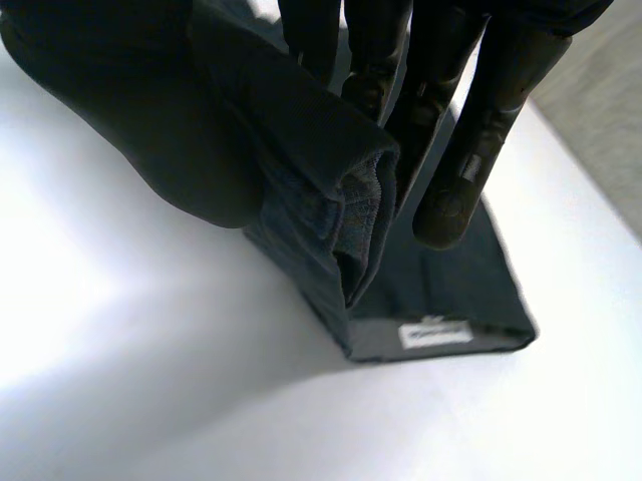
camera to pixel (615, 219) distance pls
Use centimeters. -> About 61.9 cm.
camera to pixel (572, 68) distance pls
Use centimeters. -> About 64.5 cm.
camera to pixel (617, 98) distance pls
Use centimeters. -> About 60.7 cm.
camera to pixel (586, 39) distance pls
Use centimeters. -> About 62.3 cm.
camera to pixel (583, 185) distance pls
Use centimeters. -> About 63.4 cm.
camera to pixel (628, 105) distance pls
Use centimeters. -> About 59.8 cm.
